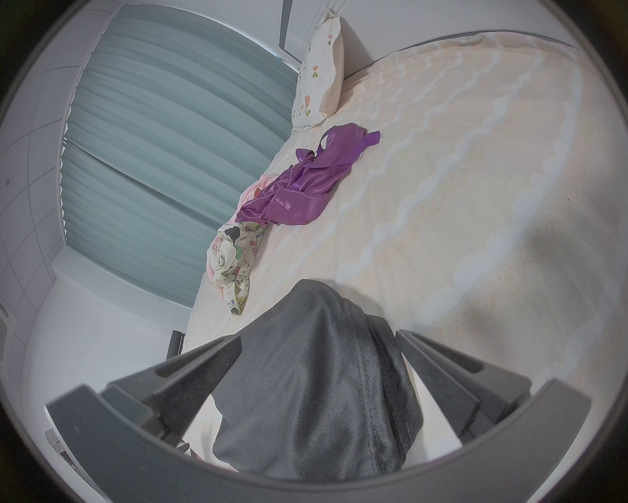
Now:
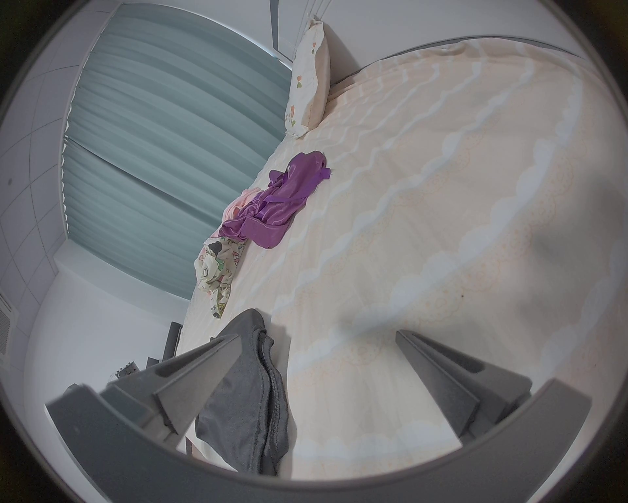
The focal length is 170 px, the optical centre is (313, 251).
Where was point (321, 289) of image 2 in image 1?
[416, 237]
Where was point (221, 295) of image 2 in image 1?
[239, 288]
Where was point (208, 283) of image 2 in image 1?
[223, 275]
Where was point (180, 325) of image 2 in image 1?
[182, 334]
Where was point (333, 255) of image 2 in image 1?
[419, 201]
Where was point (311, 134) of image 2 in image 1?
[331, 119]
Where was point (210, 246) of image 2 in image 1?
[227, 231]
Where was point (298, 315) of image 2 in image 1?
[385, 276]
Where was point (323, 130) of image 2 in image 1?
[346, 114]
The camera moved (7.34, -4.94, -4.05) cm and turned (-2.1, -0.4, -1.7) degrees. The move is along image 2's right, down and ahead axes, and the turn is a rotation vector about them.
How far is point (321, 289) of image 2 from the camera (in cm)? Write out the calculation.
In image 1: (416, 237)
Lens distortion: too large to triangulate
Estimated depth ~ 15.9 cm
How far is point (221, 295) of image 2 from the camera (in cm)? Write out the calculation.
In image 1: (239, 288)
Lens distortion: too large to triangulate
Estimated depth ~ 40.5 cm
